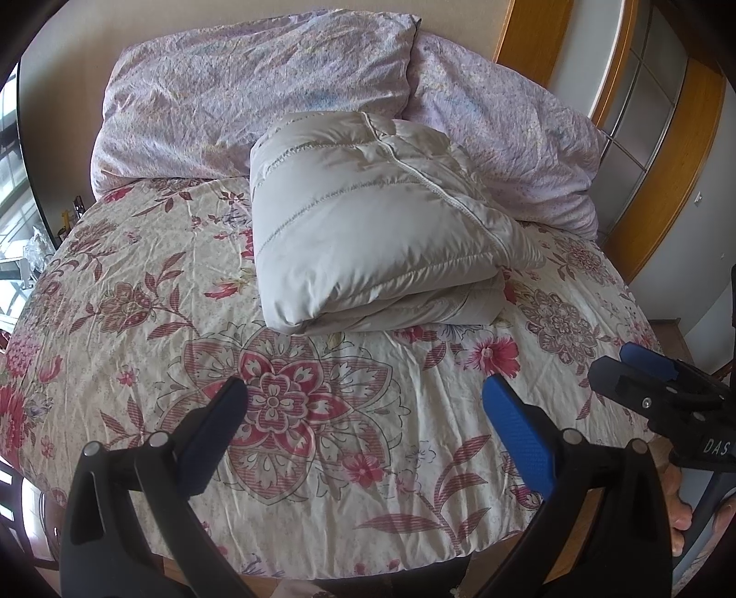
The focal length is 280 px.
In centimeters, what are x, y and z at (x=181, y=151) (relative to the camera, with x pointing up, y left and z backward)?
(25.1, 31.3, -35.1)

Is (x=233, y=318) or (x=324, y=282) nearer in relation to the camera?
(x=324, y=282)

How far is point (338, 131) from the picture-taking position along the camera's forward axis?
285mm

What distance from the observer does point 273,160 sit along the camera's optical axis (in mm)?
268

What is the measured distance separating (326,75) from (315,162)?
0.847ft

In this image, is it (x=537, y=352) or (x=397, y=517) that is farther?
(x=537, y=352)

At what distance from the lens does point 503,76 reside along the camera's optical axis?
384 mm

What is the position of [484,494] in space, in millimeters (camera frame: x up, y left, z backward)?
(-162, -98, -180)

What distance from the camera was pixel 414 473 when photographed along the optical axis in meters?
0.188

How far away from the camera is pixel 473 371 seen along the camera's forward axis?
0.258m

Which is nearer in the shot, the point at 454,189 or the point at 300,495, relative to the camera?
the point at 300,495

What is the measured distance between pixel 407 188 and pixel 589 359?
337 mm

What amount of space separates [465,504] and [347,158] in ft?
1.088

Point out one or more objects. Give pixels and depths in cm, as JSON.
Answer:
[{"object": "floral bedspread", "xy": [137, 275], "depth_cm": 25.4}, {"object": "light grey padded jacket", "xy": [368, 221], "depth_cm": 21.1}]

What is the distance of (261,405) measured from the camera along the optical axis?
204 mm

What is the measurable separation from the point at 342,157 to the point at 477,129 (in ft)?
1.090

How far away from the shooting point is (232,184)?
1.310 ft

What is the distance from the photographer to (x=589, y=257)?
512 mm
